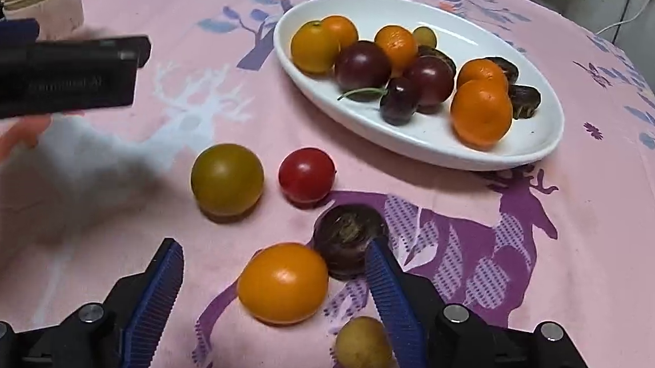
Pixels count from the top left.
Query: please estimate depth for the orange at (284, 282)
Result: ~13.3cm
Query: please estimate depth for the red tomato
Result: ~18.4cm
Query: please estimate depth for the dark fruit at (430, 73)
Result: ~22.8cm
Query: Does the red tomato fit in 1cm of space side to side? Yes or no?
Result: no
